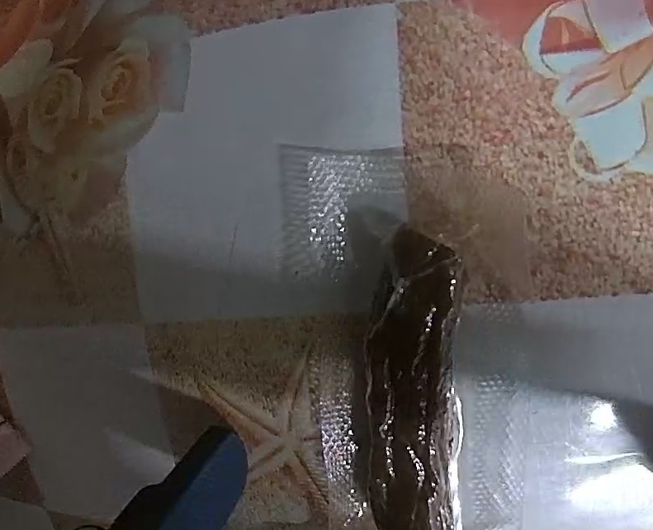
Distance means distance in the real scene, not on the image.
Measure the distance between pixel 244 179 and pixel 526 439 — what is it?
0.13 meters

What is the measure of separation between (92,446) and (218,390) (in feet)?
0.26

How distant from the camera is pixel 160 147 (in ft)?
0.57

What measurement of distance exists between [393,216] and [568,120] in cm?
6.1

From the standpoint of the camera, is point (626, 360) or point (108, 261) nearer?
point (626, 360)

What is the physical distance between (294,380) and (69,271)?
4.09 inches

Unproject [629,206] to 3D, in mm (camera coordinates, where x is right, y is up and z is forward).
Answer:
(91, 19, 136)

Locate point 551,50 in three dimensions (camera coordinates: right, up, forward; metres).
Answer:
(0.065, 0.067, 0.137)

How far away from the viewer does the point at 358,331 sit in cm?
16.3

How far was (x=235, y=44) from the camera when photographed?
0.533 ft

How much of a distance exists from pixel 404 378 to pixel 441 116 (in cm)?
8.0

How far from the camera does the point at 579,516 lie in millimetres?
151

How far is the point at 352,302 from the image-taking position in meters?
0.16

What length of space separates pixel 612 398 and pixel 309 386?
101 mm

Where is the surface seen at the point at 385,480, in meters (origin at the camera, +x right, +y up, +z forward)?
(0.017, -0.071, 0.159)

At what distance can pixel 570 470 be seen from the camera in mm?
150

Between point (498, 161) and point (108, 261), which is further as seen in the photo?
point (108, 261)

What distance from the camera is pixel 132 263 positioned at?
18.2 centimetres

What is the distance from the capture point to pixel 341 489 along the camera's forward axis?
0.565 ft

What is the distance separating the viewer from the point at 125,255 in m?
0.18

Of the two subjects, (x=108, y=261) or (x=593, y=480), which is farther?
(x=108, y=261)
